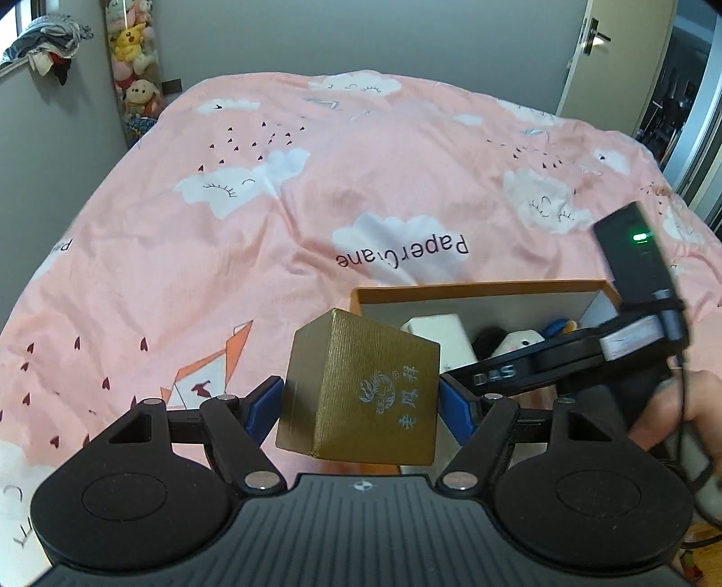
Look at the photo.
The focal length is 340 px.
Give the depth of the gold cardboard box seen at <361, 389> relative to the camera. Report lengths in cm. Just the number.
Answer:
11.6
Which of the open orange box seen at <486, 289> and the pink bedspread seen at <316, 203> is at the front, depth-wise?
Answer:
open orange box
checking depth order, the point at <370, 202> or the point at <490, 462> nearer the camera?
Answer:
point at <490, 462>
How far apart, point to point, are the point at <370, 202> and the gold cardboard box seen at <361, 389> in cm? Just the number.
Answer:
31.8
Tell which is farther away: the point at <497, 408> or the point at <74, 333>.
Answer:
point at <74, 333>
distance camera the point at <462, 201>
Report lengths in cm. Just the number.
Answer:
39.9
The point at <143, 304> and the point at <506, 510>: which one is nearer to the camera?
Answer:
point at <506, 510>
